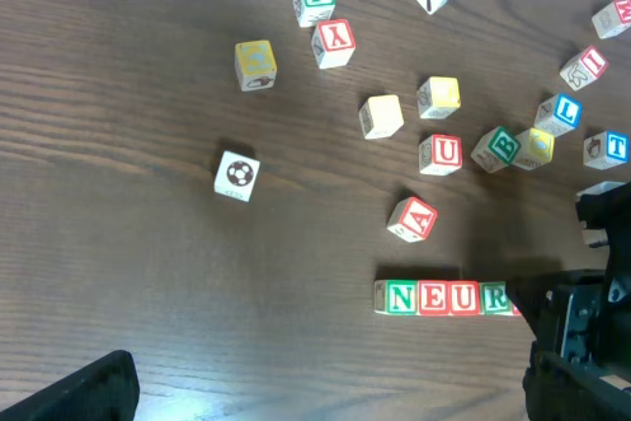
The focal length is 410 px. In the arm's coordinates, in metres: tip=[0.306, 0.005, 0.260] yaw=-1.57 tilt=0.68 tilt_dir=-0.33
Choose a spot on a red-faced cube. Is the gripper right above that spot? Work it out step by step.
Red-faced cube: pixel (442, 148)
Spot straight below the gripper: (245, 323)
Offset right in the picture ≈ 0.173 m
Offset up in the picture ≈ 0.162 m
Picture right, in the arm's axes = (cos(yaw), sin(yaw)) = (cos(-1.57), sin(-1.57)) = (0.001, -1.000)
Picture up, in the arm's axes = (-sin(yaw), cos(yaw)) = (1.000, 0.001)
Move = offset right · picture right + offset up · picture up = 0.173 · (0.001, -1.000) + 0.162 · (1.000, 0.001) = (0.162, -0.173) m
Goal = tip + move = (0.306, 0.005) + (0.162, -0.173) = (0.468, -0.168) m
Distance to move = √(0.162² + (-0.173)²) = 0.237 m
Lined up (within 0.02 m)? 0.237 ≥ 0.02, so no
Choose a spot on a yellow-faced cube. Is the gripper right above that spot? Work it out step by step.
Yellow-faced cube: pixel (380, 113)
Spot straight below the gripper: (245, 323)
Offset right in the picture ≈ 0.111 m
Offset up in the picture ≈ 0.188 m
Picture right, in the arm's axes = (cos(yaw), sin(yaw)) = (cos(-1.57), sin(-1.57)) = (0.001, -1.000)
Picture up, in the arm's axes = (-sin(yaw), cos(yaw)) = (1.000, 0.001)
Move = offset right · picture right + offset up · picture up = 0.111 · (0.001, -1.000) + 0.188 · (1.000, 0.001) = (0.188, -0.111) m
Goal = tip + move = (0.306, 0.005) + (0.188, -0.111) = (0.494, -0.106) m
Distance to move = √(0.188² + (-0.111)²) = 0.218 m
Lined up (within 0.02 m)? 0.218 ≥ 0.02, so no
